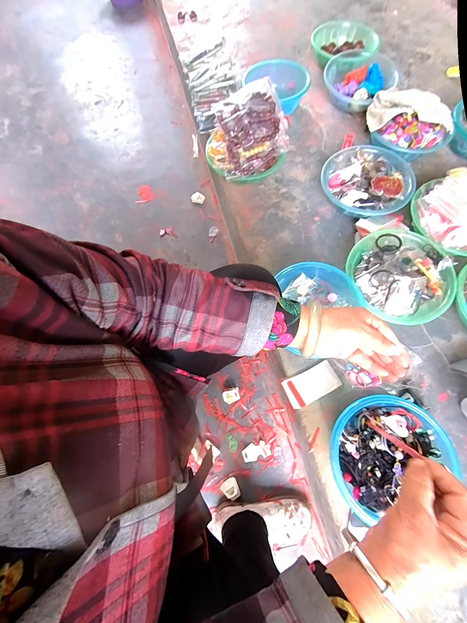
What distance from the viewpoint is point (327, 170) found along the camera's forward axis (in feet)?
2.322

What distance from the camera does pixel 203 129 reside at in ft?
2.806

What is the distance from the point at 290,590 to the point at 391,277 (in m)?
0.573

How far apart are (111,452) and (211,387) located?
0.590 m

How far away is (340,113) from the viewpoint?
0.838 meters

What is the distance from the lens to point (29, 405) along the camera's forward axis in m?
0.154

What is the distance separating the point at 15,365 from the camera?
16.1 centimetres

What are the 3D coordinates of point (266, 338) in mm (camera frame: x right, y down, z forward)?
(40, 32, 307)

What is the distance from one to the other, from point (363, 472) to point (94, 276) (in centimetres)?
55.3

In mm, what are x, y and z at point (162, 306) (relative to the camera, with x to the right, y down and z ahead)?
(-84, -5, 297)

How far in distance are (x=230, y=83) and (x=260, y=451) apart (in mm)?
1157

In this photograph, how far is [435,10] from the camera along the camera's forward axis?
1066mm

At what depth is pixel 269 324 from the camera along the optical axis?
0.983ft

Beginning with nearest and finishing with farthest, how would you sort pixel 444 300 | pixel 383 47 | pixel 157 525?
pixel 157 525 < pixel 444 300 < pixel 383 47

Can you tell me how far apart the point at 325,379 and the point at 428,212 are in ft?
1.605

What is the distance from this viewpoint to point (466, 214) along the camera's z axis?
55.6 cm

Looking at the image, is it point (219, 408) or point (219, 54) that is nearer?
point (219, 408)

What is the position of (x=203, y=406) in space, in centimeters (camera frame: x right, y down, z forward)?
(-8.9, 28.5, 74.9)

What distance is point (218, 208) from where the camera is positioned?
99.2cm

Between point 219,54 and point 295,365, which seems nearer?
point 295,365

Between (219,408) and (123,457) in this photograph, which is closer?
(123,457)

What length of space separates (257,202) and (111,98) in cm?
105.1

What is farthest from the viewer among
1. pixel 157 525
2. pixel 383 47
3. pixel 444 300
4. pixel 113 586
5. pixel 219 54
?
pixel 383 47
